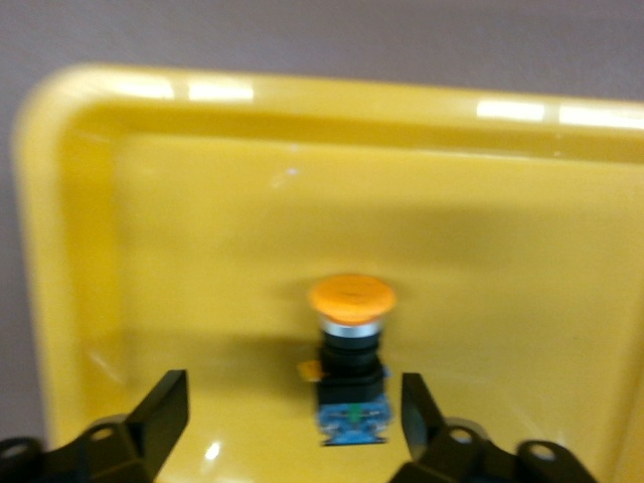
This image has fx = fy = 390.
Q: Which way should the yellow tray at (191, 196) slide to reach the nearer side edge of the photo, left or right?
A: Left.
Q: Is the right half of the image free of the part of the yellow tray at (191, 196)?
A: Yes.
